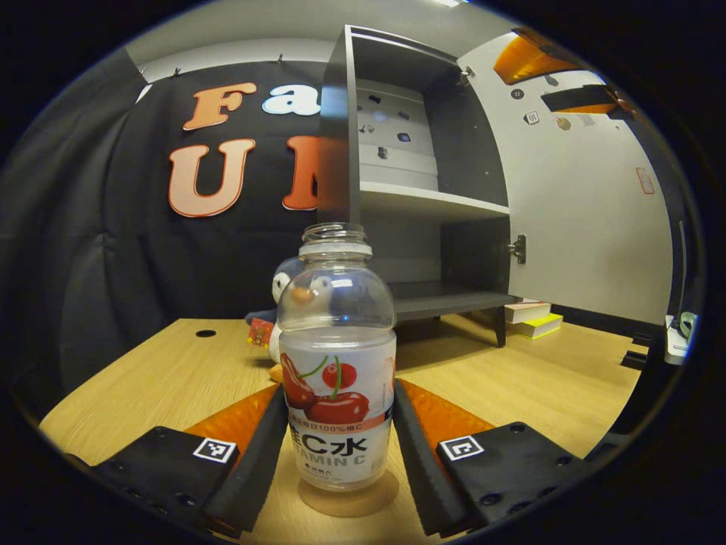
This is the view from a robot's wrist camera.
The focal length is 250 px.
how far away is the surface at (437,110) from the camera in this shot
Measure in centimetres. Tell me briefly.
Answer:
Roughly 58.2 cm.
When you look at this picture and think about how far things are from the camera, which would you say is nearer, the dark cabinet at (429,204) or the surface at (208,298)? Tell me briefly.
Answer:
That's the dark cabinet at (429,204).
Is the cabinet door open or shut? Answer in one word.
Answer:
Open
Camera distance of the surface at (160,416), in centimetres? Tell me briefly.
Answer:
About 18.5 cm.
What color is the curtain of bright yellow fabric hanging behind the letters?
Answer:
The fabric is black, not yellow.
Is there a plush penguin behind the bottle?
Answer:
Yes, a plush penguin is partly hidden behind the bottle.
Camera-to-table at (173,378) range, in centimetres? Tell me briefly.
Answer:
The table at (173,378) sits about 29.5 cm away.
